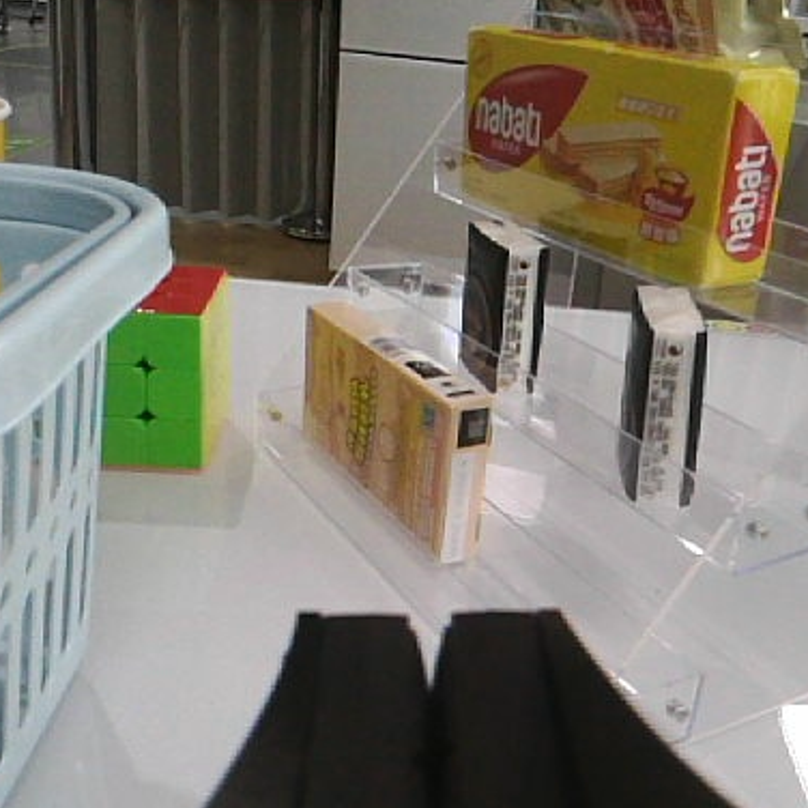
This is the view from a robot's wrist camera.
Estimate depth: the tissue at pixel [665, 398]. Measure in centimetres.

40.1

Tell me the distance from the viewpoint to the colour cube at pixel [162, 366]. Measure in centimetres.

55.1

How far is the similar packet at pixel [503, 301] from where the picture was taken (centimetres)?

49.6

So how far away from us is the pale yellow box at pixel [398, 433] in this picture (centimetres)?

51.3

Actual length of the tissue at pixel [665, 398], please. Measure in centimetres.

8.3

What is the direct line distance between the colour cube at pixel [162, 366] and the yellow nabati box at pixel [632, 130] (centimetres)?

26.2

